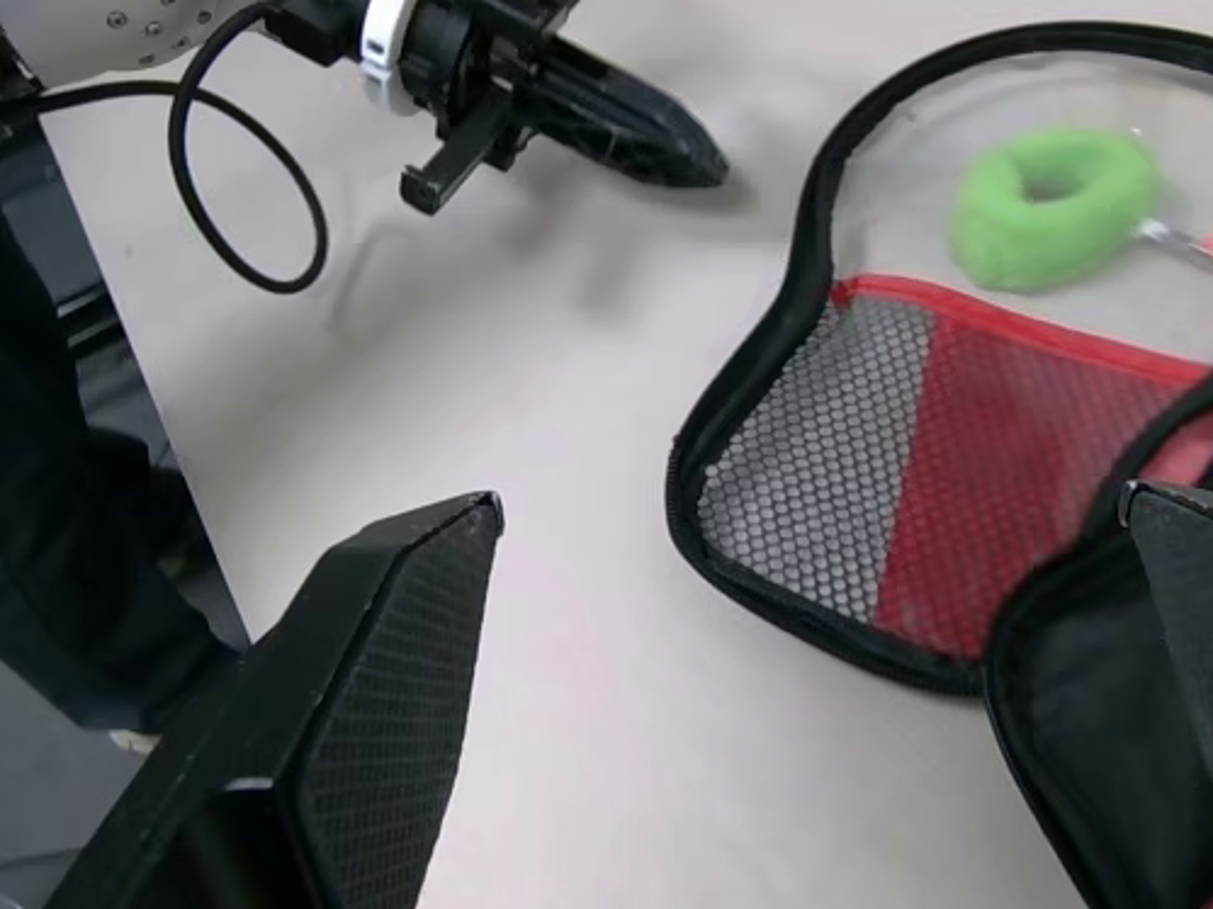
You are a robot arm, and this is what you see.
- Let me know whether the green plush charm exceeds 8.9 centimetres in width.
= no
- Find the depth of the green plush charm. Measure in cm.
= 31.2
